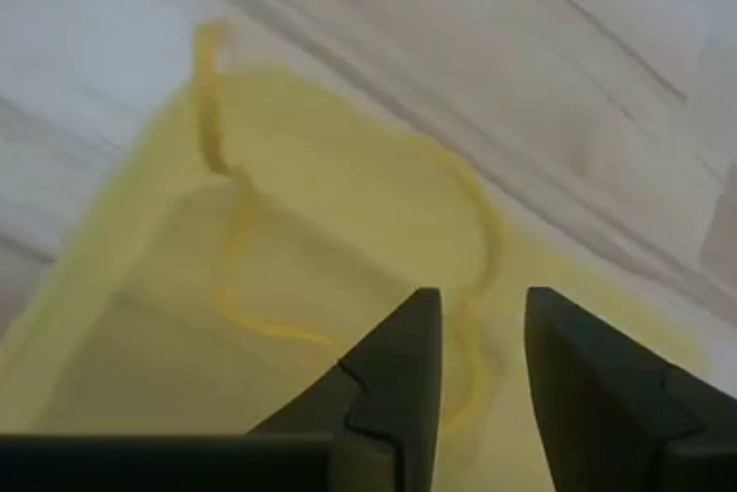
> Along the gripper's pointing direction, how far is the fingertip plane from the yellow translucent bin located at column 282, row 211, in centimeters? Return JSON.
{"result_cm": 5.8}
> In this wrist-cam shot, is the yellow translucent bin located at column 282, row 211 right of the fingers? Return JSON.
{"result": false}
